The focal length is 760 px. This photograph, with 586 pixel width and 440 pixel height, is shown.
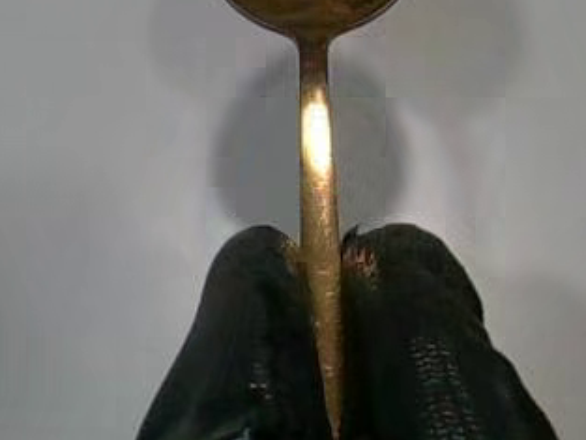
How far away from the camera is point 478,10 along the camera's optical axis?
7.85 inches

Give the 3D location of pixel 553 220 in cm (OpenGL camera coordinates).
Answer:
(5.6, 0.0, -16.7)

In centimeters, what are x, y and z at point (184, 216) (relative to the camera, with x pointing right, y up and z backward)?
(-2.5, 0.1, -17.3)

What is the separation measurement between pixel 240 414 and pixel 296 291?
20mm

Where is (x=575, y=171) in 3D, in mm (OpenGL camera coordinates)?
(63, 11, -173)

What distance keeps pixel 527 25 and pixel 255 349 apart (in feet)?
0.51

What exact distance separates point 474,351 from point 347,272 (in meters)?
0.02

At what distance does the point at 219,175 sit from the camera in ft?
0.58

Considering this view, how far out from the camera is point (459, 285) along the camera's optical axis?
0.08 meters

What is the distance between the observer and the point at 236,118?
185mm

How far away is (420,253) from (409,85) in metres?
0.11

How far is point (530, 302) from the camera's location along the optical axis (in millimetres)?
158

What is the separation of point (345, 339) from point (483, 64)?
124mm

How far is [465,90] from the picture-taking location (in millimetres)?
186

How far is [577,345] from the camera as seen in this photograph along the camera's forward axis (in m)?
0.15

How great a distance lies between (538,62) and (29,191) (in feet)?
0.42

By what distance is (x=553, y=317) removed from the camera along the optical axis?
6.14 inches

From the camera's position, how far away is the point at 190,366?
7.1 centimetres
